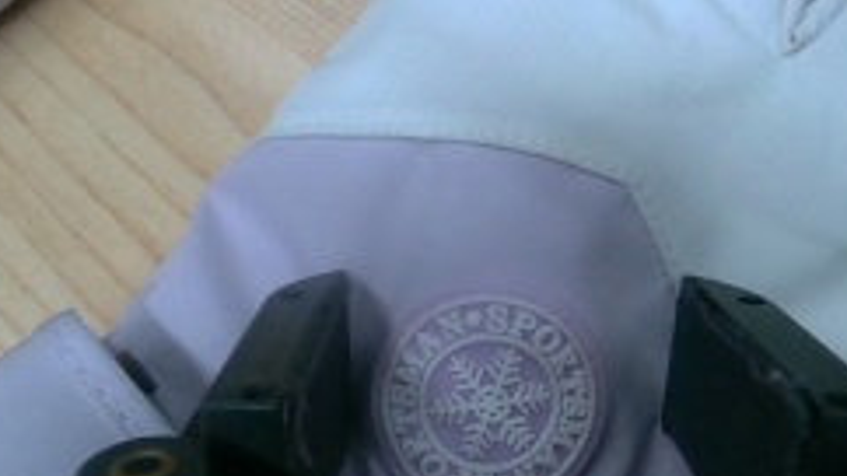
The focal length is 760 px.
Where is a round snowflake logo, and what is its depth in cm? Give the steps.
Pixel: (484, 383)
Endpoints: (376, 406), (596, 406)
Apparent size = 596 - 376 = 220 px
Actual size ≈ 2.8 cm
Depth = focal length × actual size / apparent size = 760 × 2.8 / 220 = 9.7 cm
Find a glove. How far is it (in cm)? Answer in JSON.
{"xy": [656, 85], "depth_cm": 11.6}
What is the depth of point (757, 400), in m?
0.08
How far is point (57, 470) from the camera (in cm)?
8.9
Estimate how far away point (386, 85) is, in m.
0.12
